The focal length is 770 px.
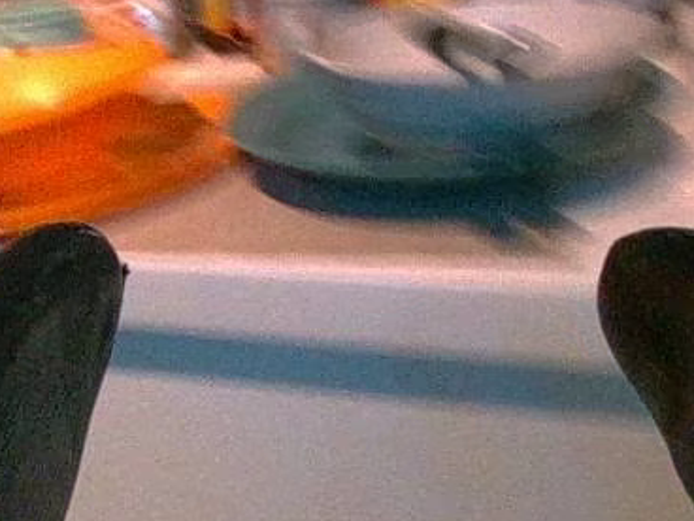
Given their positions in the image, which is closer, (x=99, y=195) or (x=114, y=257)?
(x=114, y=257)

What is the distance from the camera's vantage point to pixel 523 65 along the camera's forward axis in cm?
39.0

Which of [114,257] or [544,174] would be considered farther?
[544,174]

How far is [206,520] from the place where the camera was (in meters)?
0.399

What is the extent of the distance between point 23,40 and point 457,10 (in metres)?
0.309

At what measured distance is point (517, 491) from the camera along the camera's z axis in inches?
13.06

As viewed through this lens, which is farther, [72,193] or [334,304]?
[72,193]

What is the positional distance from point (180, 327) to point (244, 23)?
443 mm

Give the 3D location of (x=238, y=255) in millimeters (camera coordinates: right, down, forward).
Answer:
(-44, -2, 308)

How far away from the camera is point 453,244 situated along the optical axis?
0.986 feet

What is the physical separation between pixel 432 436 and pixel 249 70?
426 millimetres

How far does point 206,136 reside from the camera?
1.363ft

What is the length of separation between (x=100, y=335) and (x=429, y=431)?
25.3 centimetres

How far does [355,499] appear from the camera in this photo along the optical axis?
361 mm

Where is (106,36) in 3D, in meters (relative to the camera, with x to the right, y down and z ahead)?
(-0.212, -0.197, 0.647)

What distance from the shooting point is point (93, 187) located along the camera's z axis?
1.203 ft

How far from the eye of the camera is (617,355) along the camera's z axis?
103 mm
